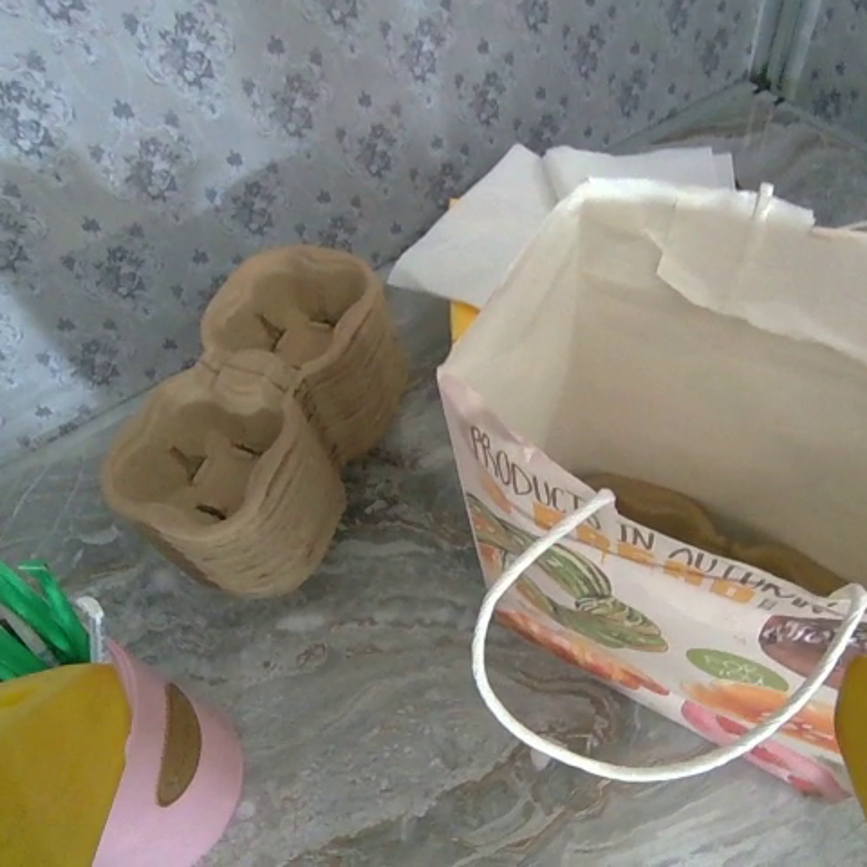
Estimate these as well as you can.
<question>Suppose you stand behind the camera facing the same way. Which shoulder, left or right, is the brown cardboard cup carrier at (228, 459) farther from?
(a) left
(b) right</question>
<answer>(b) right</answer>
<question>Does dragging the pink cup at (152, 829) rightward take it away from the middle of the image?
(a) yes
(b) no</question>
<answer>(b) no</answer>
